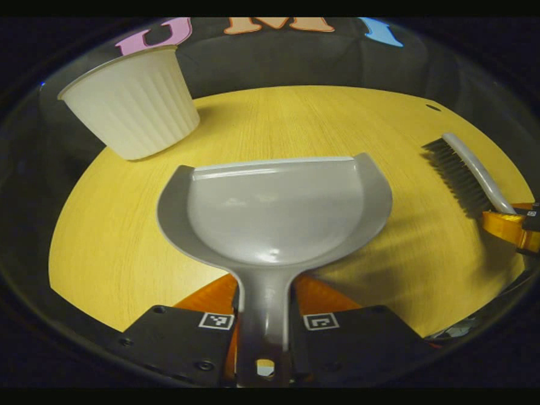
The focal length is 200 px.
**How far does the camera sit from the dustpan near 276,209?
(A) 31.1 cm
(B) 16.6 cm**
(B)

**how far between the spot at 344,230 and the dustpan near 276,209
(A) 1.4 cm
(B) 6.2 cm
(C) 3.0 cm**
(B)

**Can you tell how far the spot at 204,311 is from the camera?
(A) 5.1 cm
(B) 8.0 cm**
(B)

**Camera distance of the spot at 306,223?
(A) 15.6 cm
(B) 9.6 cm**
(A)

**The spot at 306,223 to the spot at 276,250, how far?
(A) 1.0 cm
(B) 1.9 cm
(C) 0.5 cm
(D) 3.6 cm**
(D)

**I'd like the distance from the camera to the spot at 276,250.
(A) 7.9 cm
(B) 14.4 cm
(C) 4.3 cm
(D) 2.3 cm**
(B)

**Is the gap between the camera and the spot at 260,245 smaller than 40 cm?
(A) No
(B) Yes**
(B)

**distance camera the spot at 344,230
(A) 14.6 cm
(B) 32.1 cm
(C) 47.6 cm
(D) 21.7 cm**
(A)

